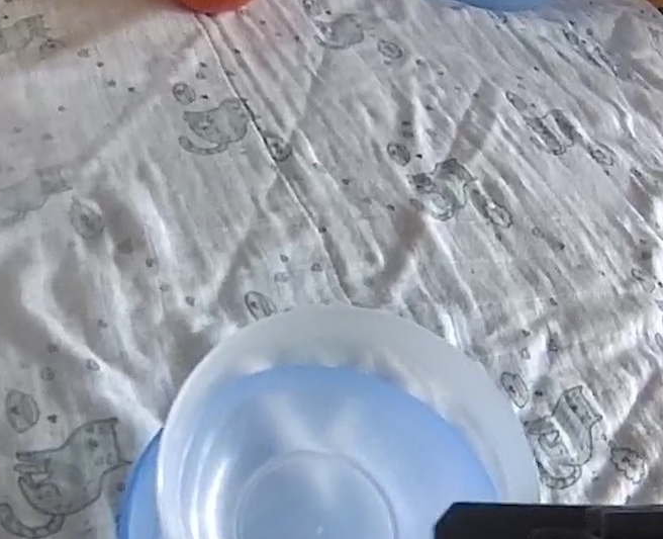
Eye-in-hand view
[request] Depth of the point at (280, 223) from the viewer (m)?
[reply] 0.314 m
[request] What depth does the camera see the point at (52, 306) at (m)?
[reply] 0.258 m
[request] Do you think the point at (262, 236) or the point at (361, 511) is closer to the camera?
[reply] the point at (361, 511)
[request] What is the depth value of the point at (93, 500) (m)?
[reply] 0.215 m
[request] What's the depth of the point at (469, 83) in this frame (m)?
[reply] 0.427 m
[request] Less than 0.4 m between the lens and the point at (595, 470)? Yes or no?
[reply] yes
